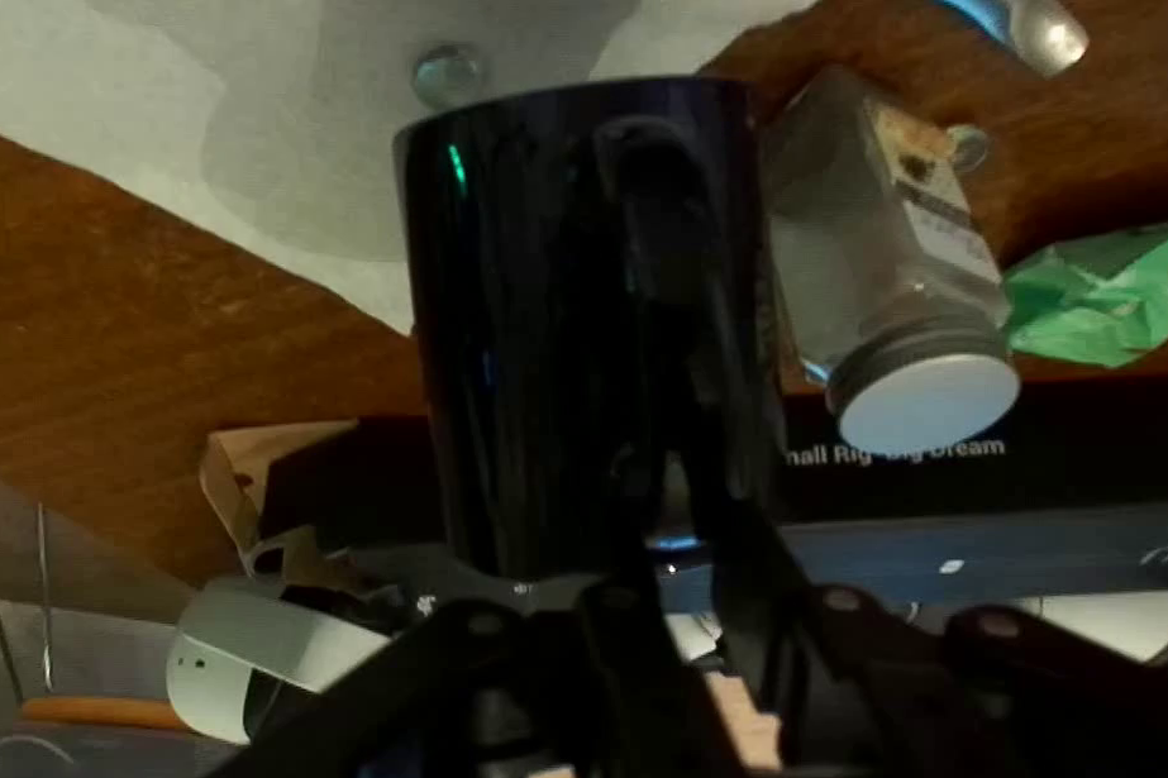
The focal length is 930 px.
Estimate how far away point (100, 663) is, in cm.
224.1
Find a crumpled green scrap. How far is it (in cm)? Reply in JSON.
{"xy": [1119, 297], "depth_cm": 30.4}
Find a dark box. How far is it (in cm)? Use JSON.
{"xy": [1056, 493], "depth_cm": 36.5}
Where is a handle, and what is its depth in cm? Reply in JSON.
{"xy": [663, 240], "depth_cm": 14.8}
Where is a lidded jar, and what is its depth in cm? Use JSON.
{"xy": [878, 272], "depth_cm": 22.4}
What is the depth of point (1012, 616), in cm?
12.1
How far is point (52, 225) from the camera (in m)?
0.30
